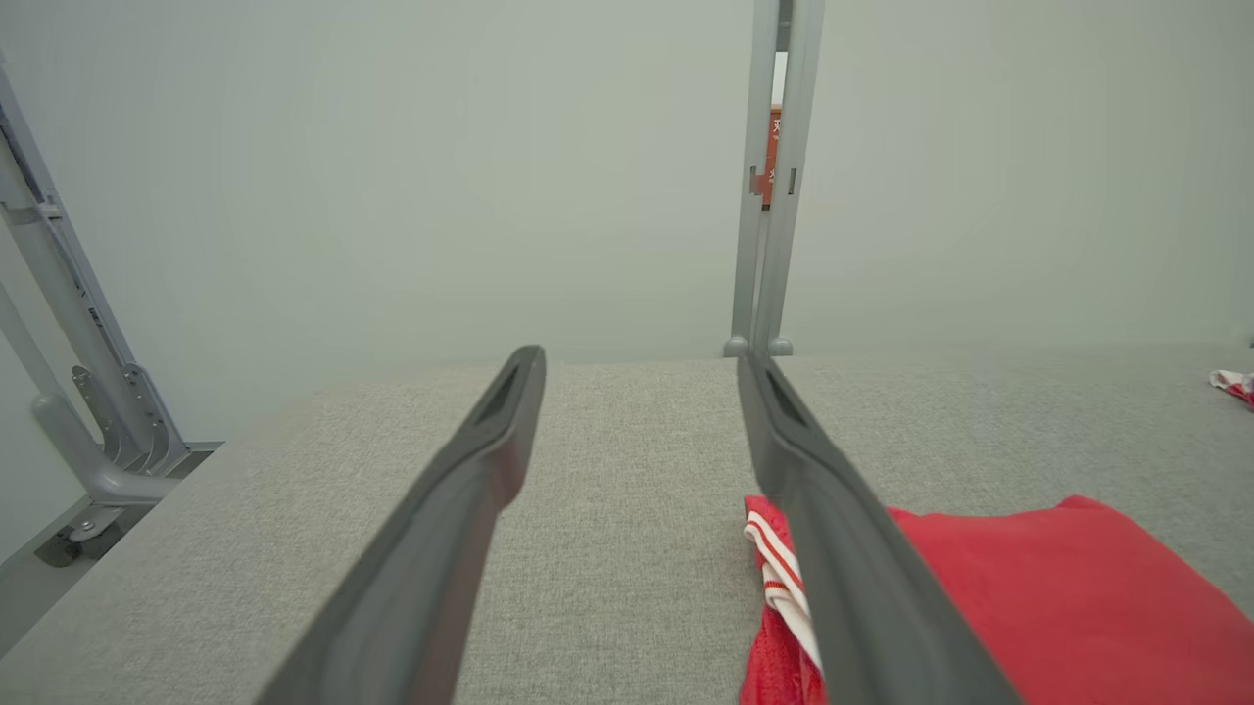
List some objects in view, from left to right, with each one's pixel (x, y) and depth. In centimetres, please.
1. gray metal frame: [755, 132]; 64.0 cm
2. red and white cloth: [783, 666]; 19.9 cm
3. gray metal frame: [798, 109]; 62.0 cm
4. red cloth: [1074, 600]; 18.1 cm

